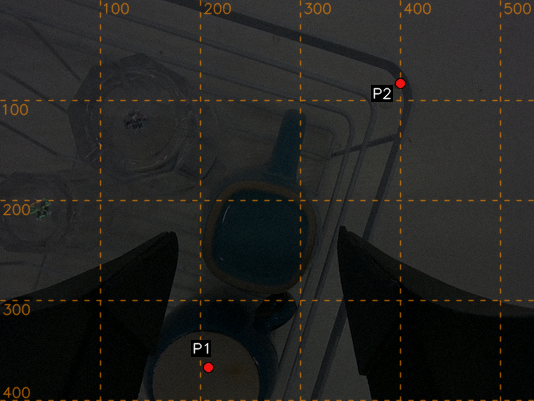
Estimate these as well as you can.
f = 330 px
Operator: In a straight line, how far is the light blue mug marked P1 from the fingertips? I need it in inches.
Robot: 3.3 inches
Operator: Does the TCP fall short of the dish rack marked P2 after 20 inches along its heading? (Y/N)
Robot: N
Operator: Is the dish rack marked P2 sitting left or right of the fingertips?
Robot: right
